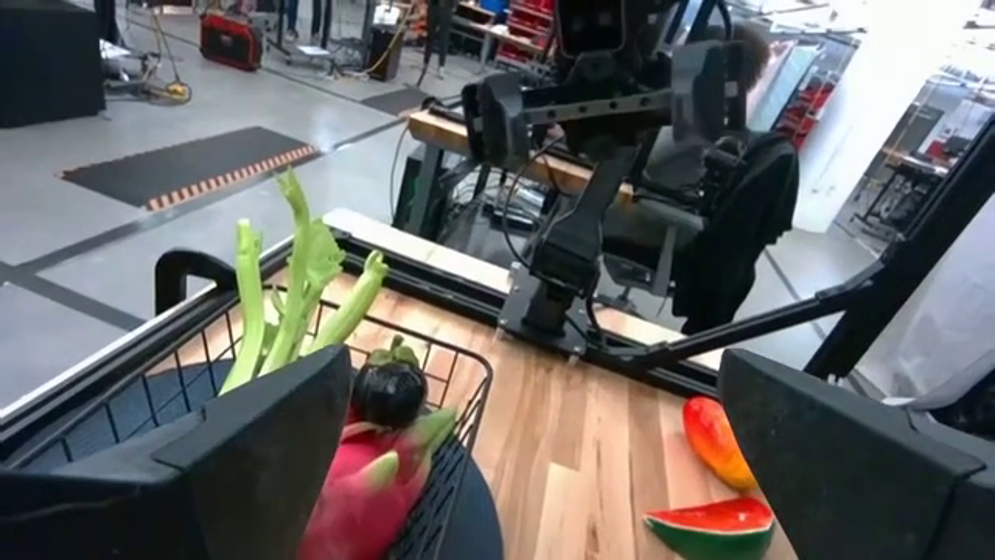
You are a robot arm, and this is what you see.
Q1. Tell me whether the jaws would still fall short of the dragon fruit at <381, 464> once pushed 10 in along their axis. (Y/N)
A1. N.

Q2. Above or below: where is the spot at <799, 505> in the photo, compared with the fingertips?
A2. Below.

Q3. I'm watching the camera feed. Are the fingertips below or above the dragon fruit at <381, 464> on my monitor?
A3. Above.

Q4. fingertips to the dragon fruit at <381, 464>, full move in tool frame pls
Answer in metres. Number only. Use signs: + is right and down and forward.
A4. (-0.097, 0.190, 0.199)

